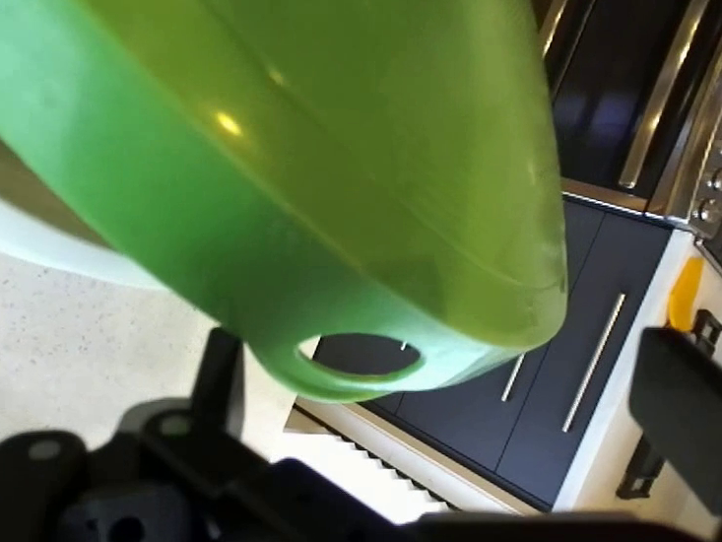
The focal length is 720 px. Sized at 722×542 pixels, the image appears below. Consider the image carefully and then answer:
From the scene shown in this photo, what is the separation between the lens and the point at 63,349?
0.48 m

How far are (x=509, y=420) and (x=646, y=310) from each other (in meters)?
0.39

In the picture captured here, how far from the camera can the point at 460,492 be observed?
167.8 cm

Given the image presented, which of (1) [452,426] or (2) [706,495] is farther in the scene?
(1) [452,426]

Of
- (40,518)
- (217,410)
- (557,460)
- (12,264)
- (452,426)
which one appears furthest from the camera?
(452,426)

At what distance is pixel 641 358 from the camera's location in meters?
0.16

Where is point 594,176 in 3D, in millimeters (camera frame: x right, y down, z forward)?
(531, -215, 1710)

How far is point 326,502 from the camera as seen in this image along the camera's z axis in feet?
0.29

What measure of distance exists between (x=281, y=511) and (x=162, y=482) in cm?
3.1

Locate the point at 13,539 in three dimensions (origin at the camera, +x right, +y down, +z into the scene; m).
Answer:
(-0.042, 0.033, 0.085)

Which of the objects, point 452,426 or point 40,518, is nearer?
point 40,518

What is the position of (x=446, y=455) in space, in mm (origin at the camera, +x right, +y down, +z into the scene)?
(207, 454, 1794)

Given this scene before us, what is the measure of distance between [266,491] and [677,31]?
181.5 centimetres

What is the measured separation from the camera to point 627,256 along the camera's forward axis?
5.477 feet

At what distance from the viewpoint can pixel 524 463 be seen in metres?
1.70

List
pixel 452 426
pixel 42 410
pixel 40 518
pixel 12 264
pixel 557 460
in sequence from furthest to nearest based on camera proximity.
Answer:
pixel 452 426 > pixel 557 460 > pixel 42 410 > pixel 12 264 > pixel 40 518

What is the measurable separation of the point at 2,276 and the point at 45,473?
1.248 feet

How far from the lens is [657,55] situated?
5.512 feet

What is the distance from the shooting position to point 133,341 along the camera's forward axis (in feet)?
1.73

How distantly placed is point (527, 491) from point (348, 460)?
0.42m

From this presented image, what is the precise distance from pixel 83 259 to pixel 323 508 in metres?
0.18

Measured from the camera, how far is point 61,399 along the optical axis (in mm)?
494

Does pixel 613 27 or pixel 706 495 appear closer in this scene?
pixel 706 495
